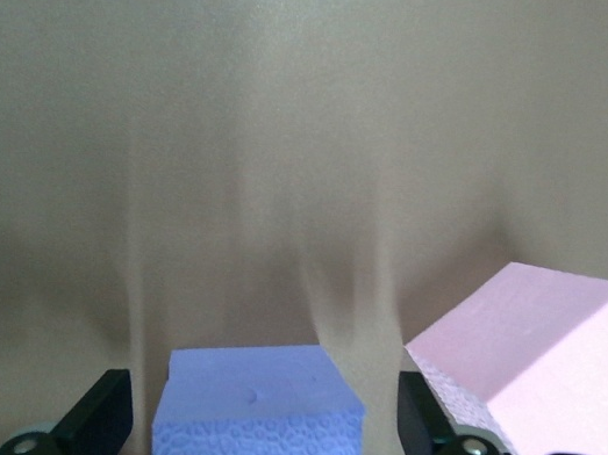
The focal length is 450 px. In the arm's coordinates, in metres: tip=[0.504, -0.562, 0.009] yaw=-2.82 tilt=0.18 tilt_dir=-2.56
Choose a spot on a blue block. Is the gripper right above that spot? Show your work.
Blue block: pixel (257, 424)
Where the gripper would land: (264, 396)
Error right in the image ~ -0.007 m
Error up in the image ~ 0.012 m (measured in the arm's xy plane; from this camera angle, the point appears below the landing spot)
Image right, in the arm's axes = (cos(yaw), sin(yaw)) = (cos(-2.82), sin(-2.82)) = (-0.949, -0.316)
Image up, in the arm's axes = (-sin(yaw), cos(yaw)) = (0.316, -0.949)
Move = error right * image right + error up * image up = -0.007 * (-0.949, -0.316) + 0.012 * (0.316, -0.949) = (0.010, -0.009) m
New position = tip + move = (0.504, -0.562) + (0.010, -0.009) = (0.514, -0.571) m
Length of the move = sqrt(0.010**2 + (-0.009)**2) = 0.013 m
Lined up (within 0.02 m)? 0.013 < 0.02, so yes
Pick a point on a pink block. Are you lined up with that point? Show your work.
Pink block: pixel (546, 360)
Where the gripper would land: (264, 396)
Error right in the image ~ 0.083 m
Error up in the image ~ 0.020 m
Image right, in the arm's axes = (cos(yaw), sin(yaw)) = (cos(-2.82), sin(-2.82)) = (-0.949, -0.316)
Image up, in the arm's axes = (-sin(yaw), cos(yaw)) = (0.316, -0.949)
Move = error right * image right + error up * image up = 0.083 * (-0.949, -0.316) + 0.020 * (0.316, -0.949) = (-0.072, -0.045) m
New position = tip + move = (0.504, -0.562) + (-0.072, -0.045) = (0.432, -0.607) m
Length of the move = sqrt((-0.072)**2 + (-0.045)**2) = 0.085 m
Lined up (within 0.02 m)? 0.085 >= 0.02, so no
